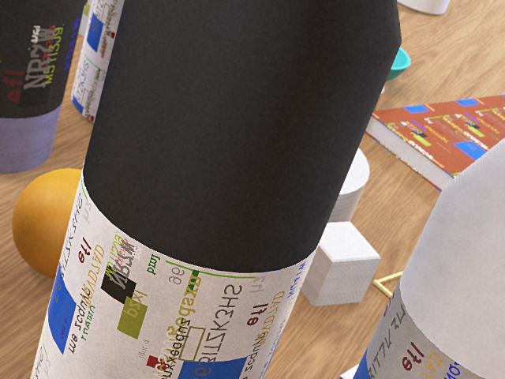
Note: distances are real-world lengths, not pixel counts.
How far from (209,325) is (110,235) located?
0.146 ft

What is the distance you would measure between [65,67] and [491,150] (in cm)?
33.3

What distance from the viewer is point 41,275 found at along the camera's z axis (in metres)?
0.527

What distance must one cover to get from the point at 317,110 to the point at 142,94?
5.3 cm

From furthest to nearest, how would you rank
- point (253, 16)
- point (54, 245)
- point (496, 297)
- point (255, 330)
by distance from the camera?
point (54, 245) > point (255, 330) > point (496, 297) > point (253, 16)

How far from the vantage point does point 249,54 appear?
0.272 m

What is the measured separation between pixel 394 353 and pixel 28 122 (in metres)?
0.324

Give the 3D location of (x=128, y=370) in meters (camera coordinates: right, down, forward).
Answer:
(-0.043, 0.062, 0.333)

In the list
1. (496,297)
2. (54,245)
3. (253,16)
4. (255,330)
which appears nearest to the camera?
(253,16)

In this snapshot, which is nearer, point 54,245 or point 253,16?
point 253,16

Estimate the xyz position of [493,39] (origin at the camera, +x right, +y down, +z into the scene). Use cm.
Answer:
(27.9, -17.4, 112.4)

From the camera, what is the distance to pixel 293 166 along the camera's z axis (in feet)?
0.965

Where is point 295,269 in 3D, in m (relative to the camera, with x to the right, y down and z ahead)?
(0.015, 0.027, 0.328)

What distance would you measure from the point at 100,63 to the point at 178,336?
0.363 m

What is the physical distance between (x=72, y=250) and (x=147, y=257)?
40 millimetres

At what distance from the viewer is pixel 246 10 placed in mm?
269

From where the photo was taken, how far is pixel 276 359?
1.730ft

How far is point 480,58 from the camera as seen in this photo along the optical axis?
1053mm

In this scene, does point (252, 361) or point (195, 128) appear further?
point (252, 361)

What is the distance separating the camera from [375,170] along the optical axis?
29.60 inches

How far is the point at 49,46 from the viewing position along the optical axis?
56.2 centimetres

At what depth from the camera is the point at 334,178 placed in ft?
1.023
